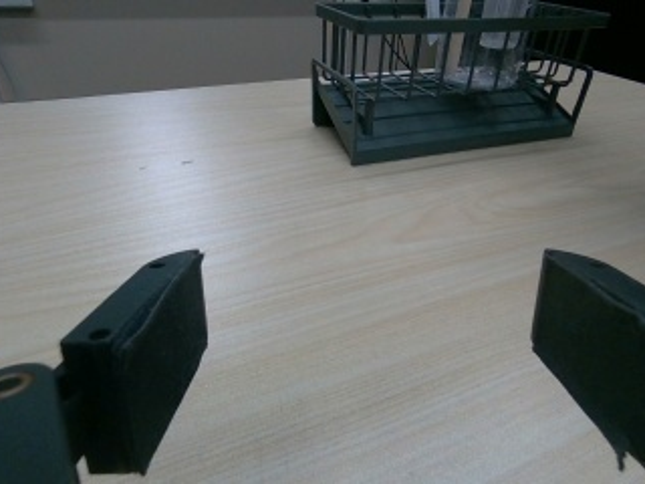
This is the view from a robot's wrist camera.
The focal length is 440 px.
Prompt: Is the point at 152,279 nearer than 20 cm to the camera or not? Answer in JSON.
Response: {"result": true}

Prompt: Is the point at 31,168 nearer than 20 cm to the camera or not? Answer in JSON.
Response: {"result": false}

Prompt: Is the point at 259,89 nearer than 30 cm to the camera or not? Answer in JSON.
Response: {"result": false}

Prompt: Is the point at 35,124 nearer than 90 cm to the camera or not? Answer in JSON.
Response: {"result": true}

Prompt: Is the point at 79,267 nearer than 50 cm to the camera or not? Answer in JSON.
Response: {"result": true}

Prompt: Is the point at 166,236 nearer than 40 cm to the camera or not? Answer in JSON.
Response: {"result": true}

